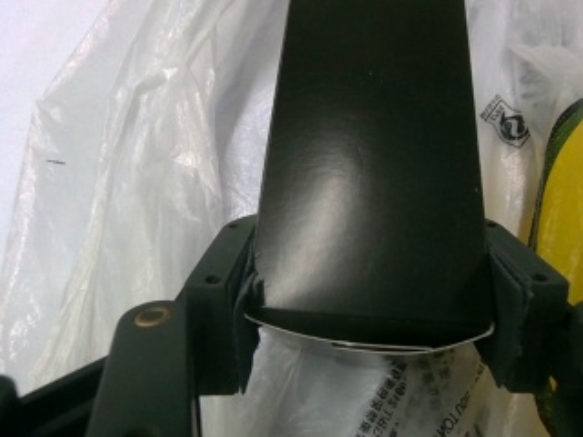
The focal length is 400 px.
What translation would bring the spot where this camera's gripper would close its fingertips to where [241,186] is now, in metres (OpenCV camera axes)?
(-0.037, -0.019, 0.038)

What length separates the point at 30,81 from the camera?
0.177 metres

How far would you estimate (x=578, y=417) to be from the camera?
63 millimetres

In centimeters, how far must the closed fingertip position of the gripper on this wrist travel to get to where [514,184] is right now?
7.0

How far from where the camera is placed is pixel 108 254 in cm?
14.6

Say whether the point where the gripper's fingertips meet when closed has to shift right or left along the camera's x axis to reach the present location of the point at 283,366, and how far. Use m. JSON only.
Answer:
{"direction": "left", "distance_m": 0.020}

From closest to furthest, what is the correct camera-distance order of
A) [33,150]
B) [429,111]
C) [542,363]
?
[542,363] < [429,111] < [33,150]

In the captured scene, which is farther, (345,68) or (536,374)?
(345,68)

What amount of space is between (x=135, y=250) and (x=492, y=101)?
0.484 feet

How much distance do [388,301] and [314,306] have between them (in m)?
0.015

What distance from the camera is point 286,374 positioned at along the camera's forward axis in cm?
11.8

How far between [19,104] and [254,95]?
3.88 inches

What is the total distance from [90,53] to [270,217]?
0.478ft

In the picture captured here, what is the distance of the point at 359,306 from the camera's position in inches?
3.06

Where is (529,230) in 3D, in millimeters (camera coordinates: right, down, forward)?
(79, 4, 125)

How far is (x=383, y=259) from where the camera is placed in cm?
8.1

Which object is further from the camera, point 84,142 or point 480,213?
point 84,142

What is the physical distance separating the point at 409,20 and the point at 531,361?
88 mm

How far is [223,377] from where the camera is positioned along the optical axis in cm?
7.8

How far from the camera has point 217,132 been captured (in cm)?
15.9

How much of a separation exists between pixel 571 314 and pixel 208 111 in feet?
0.460

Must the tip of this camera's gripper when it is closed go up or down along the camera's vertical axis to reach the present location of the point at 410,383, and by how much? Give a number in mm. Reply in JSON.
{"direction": "down", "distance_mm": 39}

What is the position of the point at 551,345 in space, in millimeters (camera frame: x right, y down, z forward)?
(48, 24, 69)

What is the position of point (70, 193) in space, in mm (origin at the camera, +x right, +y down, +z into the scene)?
(-84, -9, 156)

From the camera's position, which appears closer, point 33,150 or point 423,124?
point 423,124

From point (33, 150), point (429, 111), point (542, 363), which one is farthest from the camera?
point (33, 150)

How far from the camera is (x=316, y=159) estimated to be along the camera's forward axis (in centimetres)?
9.0
